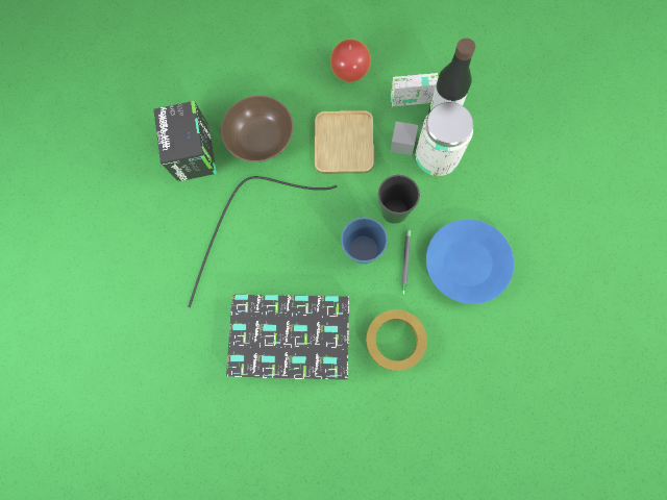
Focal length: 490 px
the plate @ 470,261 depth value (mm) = 939
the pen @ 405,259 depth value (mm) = 940
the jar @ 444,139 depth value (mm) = 855
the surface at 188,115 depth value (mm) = 938
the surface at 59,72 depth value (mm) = 1085
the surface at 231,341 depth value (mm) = 893
